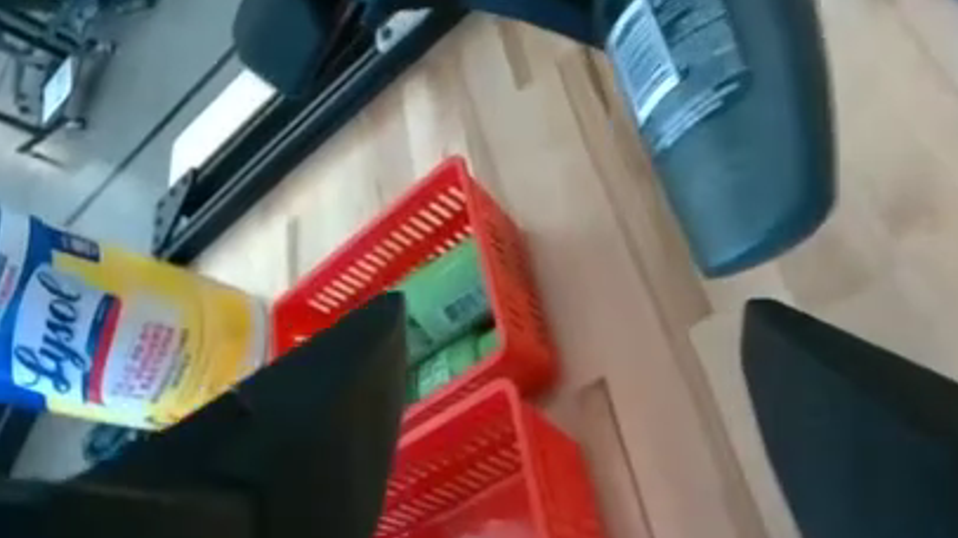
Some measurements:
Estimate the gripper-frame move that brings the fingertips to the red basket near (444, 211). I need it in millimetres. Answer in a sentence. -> The gripper should go 43 mm to the left, 88 mm down and 271 mm forward.
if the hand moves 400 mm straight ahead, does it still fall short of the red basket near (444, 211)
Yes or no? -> No.
